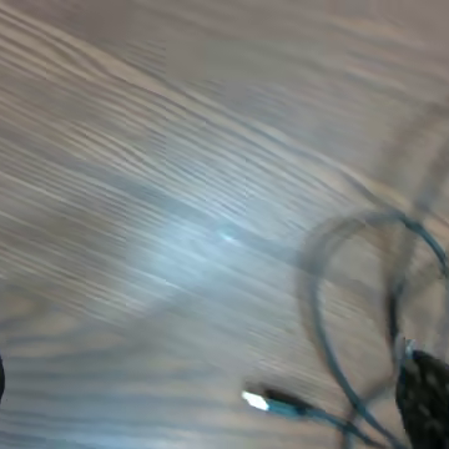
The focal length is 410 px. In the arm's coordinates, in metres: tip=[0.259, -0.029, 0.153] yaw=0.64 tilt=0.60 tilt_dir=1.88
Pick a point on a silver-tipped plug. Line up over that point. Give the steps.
Silver-tipped plug: at (262, 399)
Where the gripper would land: (146, 306)
Error right in the picture ≈ 0.077 m
Error up in the picture ≈ -0.061 m
Picture right, in the arm's axes = (cos(yaw), sin(yaw)) = (cos(0.64), sin(0.64)) = (0.802, 0.597)
Picture up, in the arm's axes = (-sin(yaw), cos(yaw)) = (-0.597, 0.802)
Move = error right × picture right + error up × picture up = 0.077 × (0.802, 0.597) + (-0.061) × (-0.597, 0.802) = (0.098, -0.003) m
Goal = tip + move = (0.259, -0.029) + (0.098, -0.003) = (0.357, -0.032) m
Length of the move = √(0.098² + (-0.003)²) = 0.098 m
Lined up before the move (within 0.02 m)? 0.098 ≥ 0.02, so no
